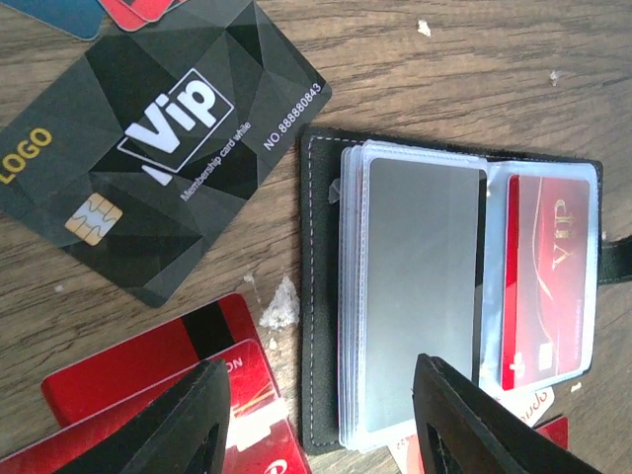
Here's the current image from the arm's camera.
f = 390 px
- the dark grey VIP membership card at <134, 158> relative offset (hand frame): left 5 centimetres; up 5 centimetres; forward 3 centimetres
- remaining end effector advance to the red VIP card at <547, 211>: 8 centimetres
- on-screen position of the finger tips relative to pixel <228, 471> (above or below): above
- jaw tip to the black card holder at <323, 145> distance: 7 centimetres
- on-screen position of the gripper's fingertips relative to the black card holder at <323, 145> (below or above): below
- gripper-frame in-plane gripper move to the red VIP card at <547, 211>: right 9 centimetres; up 2 centimetres
